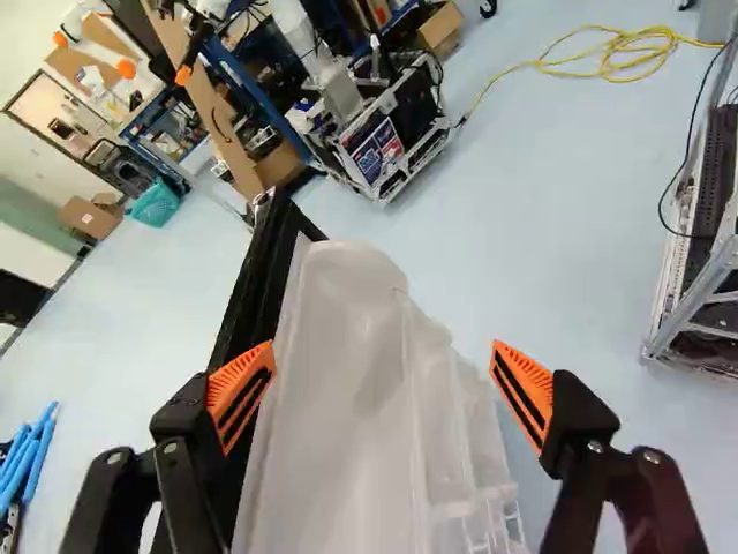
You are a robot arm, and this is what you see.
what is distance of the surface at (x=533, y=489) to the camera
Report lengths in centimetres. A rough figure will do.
The z-distance from the camera to the surface at (x=533, y=489) is 65 cm.

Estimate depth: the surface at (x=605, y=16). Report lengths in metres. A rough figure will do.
The surface at (x=605, y=16) appears at a camera distance of 1.41 m.

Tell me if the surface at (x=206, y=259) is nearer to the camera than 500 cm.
yep

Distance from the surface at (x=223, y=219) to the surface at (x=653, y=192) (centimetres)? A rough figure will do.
The distance of the surface at (x=653, y=192) from the surface at (x=223, y=219) is about 291 cm.

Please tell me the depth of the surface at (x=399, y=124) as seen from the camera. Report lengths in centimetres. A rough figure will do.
Looking through the camera, the surface at (x=399, y=124) is about 125 cm away.

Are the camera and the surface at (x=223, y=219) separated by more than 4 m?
nope

